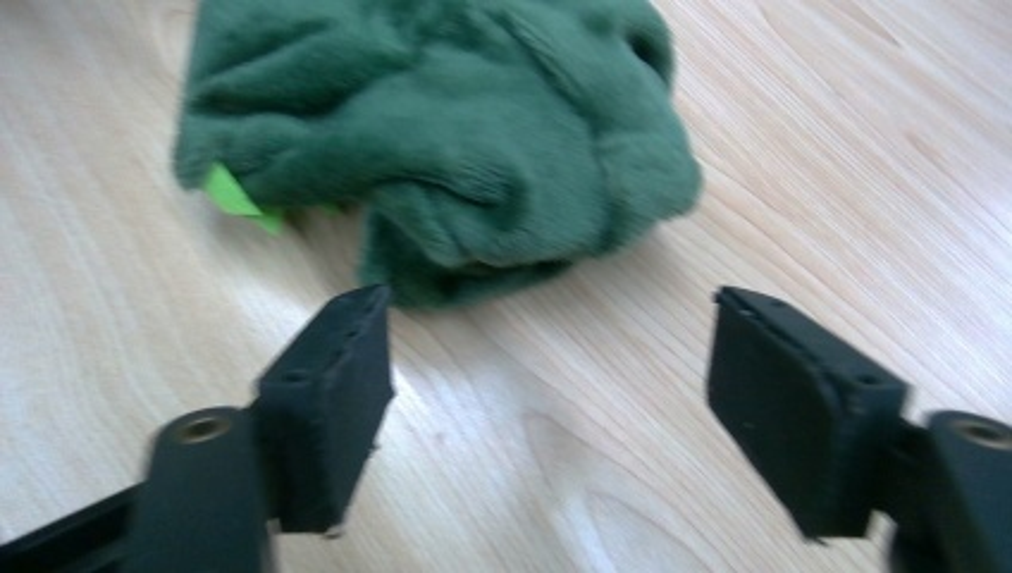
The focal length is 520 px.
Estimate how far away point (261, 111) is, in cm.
14.3
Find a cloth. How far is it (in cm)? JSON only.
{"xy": [473, 115], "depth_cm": 13.7}
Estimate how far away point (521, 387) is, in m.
0.154
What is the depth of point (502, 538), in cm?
13.6
